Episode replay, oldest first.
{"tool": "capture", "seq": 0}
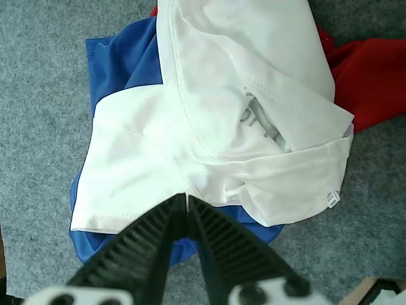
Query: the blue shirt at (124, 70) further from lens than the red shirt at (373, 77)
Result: yep
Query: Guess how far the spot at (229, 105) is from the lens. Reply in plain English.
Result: Approximately 21.5 cm.
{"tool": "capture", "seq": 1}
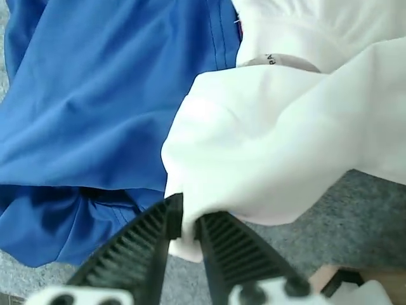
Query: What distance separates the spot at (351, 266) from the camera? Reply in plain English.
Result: It's roughly 19.4 cm from the lens.
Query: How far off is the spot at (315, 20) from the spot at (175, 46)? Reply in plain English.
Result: ~8.8 cm
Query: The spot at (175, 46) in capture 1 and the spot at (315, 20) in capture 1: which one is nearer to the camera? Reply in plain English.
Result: The spot at (315, 20) in capture 1 is closer.
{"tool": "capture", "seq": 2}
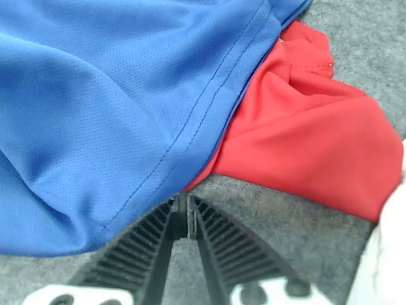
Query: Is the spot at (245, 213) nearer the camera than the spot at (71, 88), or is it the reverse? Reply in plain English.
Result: The nearer one is the spot at (71, 88).
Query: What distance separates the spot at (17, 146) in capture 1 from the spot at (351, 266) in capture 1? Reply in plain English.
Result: About 23.9 cm apart.
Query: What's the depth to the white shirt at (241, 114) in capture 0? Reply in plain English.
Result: It's about 21.1 cm away.
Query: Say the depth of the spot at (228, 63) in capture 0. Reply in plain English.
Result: It's 22.2 cm away.
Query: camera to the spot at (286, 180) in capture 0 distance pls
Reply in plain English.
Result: Somewhere near 21.7 cm.
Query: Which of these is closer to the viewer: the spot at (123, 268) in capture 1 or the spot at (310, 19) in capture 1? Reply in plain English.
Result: That would be the spot at (123, 268) in capture 1.
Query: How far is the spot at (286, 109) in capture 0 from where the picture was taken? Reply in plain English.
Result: About 20.3 cm from the camera.
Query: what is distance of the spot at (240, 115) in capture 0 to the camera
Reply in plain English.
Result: That's 21.0 cm.
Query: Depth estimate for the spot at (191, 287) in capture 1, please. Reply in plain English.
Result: The camera is 23.7 cm from the spot at (191, 287) in capture 1.
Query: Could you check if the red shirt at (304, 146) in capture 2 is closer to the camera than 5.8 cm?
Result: nope
